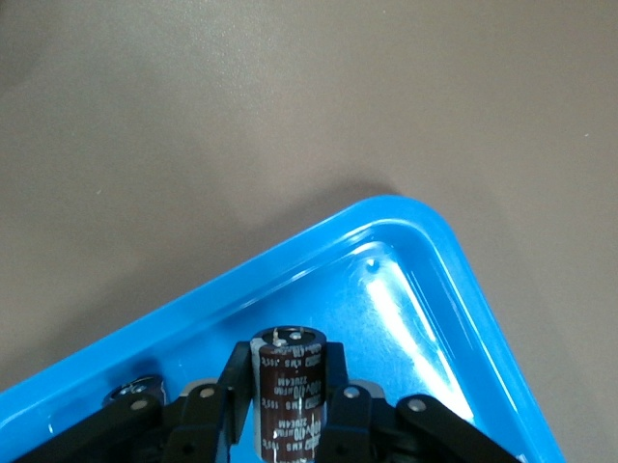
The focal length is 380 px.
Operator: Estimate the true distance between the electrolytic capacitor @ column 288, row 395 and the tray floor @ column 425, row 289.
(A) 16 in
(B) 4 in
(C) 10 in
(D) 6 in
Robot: B
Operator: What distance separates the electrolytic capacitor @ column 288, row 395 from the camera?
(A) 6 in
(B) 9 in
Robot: A
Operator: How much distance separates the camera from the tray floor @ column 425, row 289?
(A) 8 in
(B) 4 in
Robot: A
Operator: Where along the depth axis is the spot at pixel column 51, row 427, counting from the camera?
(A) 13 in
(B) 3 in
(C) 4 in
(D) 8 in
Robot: D
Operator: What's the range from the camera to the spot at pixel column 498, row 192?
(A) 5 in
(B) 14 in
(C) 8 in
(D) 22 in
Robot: C
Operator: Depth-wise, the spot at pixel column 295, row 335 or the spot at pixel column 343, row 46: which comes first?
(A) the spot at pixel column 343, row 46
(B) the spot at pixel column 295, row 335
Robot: B
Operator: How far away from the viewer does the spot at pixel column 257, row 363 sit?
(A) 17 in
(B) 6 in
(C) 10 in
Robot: B
